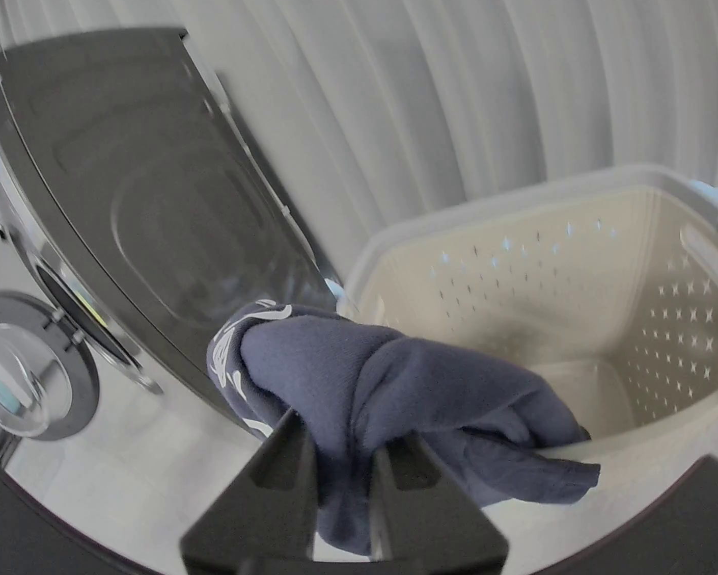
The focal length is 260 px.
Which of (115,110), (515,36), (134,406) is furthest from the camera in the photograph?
(134,406)

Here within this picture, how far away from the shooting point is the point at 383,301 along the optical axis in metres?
0.328

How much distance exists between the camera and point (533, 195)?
0.259 meters

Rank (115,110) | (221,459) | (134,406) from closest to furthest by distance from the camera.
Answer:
(115,110)
(221,459)
(134,406)

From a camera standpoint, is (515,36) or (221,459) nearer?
(515,36)

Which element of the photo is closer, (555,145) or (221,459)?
(555,145)

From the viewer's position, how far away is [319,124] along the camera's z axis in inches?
22.84

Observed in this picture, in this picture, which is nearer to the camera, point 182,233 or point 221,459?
point 182,233

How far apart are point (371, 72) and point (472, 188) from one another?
1.199 feet

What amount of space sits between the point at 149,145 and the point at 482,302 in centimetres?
53.6

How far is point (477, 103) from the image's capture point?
0.454 m

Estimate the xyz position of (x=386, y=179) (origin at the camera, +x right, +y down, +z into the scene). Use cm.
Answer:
(7.1, -26.9, 62.5)

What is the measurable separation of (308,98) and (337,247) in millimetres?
427

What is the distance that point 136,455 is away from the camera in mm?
665

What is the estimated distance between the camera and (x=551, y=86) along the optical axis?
0.376m

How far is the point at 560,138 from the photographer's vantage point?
443 millimetres

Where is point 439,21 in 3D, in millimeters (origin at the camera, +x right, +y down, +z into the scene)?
(174, -513, 353)

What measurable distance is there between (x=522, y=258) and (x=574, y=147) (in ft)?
1.374

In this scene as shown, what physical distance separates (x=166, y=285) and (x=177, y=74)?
0.380 meters

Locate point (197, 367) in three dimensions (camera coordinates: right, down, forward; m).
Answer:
(-0.220, 0.117, 0.327)

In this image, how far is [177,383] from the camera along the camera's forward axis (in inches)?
12.41

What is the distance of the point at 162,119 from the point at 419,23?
50.1cm

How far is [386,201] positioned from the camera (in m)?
0.652
